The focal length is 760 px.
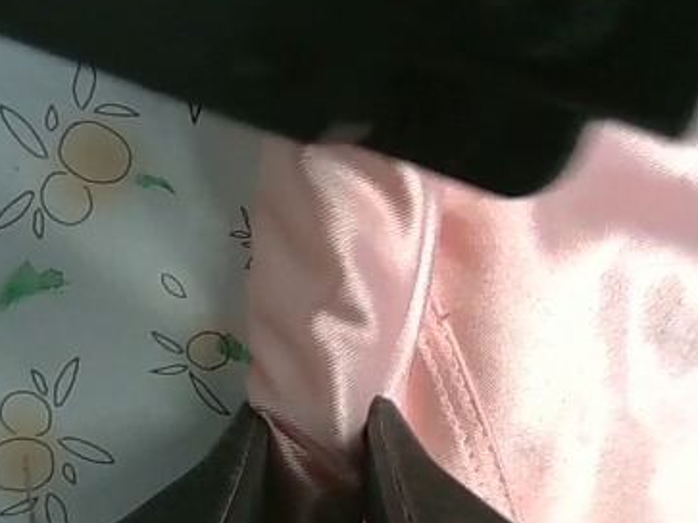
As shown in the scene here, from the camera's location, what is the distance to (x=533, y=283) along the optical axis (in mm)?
167

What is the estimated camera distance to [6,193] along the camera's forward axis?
13.5cm

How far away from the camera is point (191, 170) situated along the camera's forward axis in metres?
0.144

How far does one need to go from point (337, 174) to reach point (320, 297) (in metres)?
0.023

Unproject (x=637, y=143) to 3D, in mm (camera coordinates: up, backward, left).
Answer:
(26, -172, -64)

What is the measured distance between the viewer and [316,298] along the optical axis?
0.135 metres

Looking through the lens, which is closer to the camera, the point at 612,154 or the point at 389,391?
the point at 389,391

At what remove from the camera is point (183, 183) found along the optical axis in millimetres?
144

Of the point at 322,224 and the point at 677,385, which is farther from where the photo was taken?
the point at 677,385

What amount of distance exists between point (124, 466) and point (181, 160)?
0.061m

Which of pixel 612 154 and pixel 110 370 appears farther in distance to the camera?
pixel 612 154

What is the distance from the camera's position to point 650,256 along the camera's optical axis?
6.94 inches

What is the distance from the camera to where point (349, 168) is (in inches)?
5.52

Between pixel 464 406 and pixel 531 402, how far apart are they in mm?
17

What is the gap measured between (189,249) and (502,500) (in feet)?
0.293

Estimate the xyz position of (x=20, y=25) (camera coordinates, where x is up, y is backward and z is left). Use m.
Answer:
(0.015, -0.050, 0.021)

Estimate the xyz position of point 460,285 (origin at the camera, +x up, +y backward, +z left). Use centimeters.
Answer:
(-0.5, -16.2, -2.4)

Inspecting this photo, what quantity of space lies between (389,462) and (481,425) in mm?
63

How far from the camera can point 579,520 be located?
0.176 metres

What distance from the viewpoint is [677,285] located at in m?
0.179

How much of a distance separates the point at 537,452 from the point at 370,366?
2.23 inches
